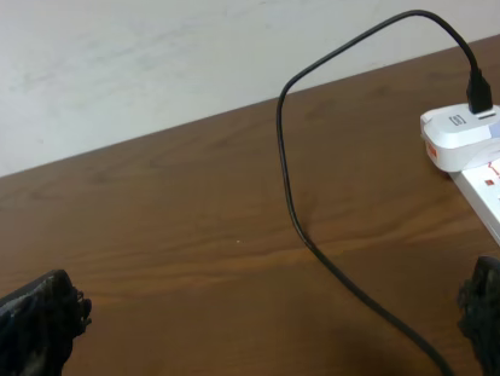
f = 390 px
Question: How far away along the pointing direction is the white adapter at [467, 138] from the gripper fingertips? A rough figure will do.
Answer: Roughly 21 cm.

Question: For alignment with the white adapter at [467, 138], what lateral step should the arm take? A rough figure will do.
Answer: 16 cm right.

